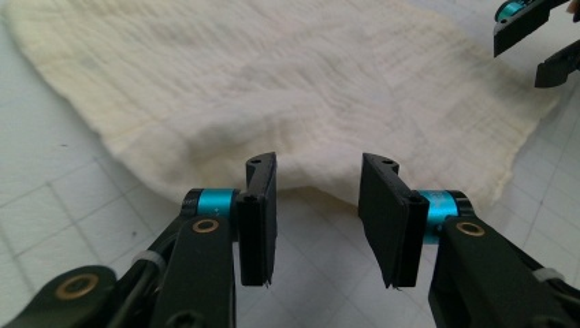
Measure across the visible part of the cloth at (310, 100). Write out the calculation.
Real size ≈ 32.3 cm
Edges: (62, 94), (552, 107)
Apparent size = √((552 - 62)² + (107 - 94)²) = 490 px
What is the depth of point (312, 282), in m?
0.119
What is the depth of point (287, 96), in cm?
17.1
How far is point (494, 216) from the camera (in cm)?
15.3
